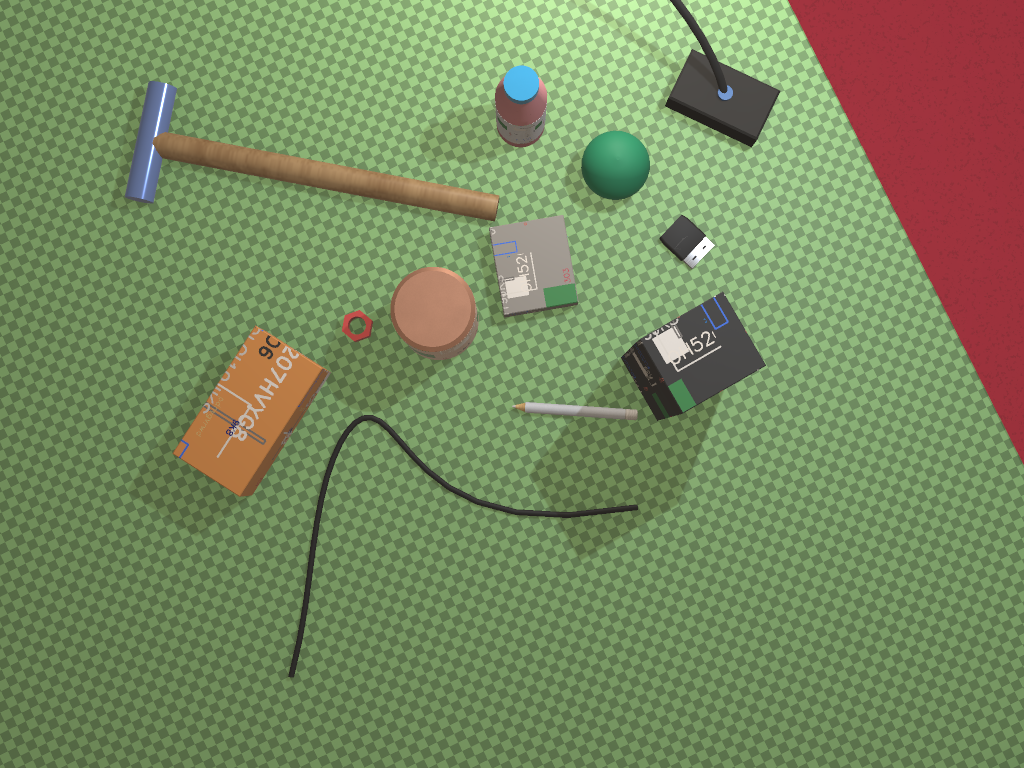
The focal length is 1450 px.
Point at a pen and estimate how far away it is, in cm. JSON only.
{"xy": [578, 410], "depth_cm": 134.4}
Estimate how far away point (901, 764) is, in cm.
133.6
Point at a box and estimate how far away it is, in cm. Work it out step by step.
Position in the image: (692, 358)
Endpoints: (670, 321), (712, 395)
Size in pixels = sqrt((712 - 670)^2 + (395 - 321)^2) = 85 px
Actual size: about 6.7 cm
Distance from the camera = focal length * actual size / size in pixels = 1450 * 6.7 / 85 = 114.3 cm
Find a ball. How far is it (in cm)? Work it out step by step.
Position in the image: (615, 165)
Endpoints: (581, 165), (649, 165)
Size in pixels = 649 - 581 = 68 px
Actual size: about 6.2 cm
Distance from the camera = focal length * actual size / size in pixels = 1450 * 6.2 / 68 = 132.2 cm
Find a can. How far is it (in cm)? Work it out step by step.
Position in the image: (435, 313)
Endpoints: (403, 279), (469, 345)
Size in pixels = sqrt((469 - 403)^2 + (345 - 279)^2) = 93 px
Actual size: about 8.3 cm
Distance from the camera = focal length * actual size / size in pixels = 1450 * 8.3 / 93 = 129.4 cm
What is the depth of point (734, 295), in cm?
135.9
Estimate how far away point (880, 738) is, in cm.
133.7
